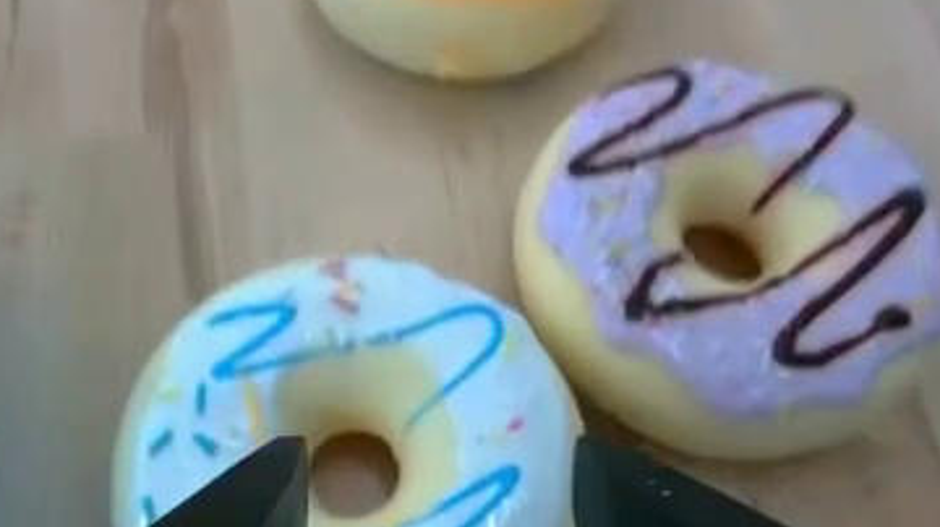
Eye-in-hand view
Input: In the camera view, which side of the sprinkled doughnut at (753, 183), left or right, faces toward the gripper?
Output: left
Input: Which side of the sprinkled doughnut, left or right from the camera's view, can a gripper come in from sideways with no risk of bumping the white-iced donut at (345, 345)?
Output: right
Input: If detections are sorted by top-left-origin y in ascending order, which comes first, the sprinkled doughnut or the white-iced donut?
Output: the sprinkled doughnut
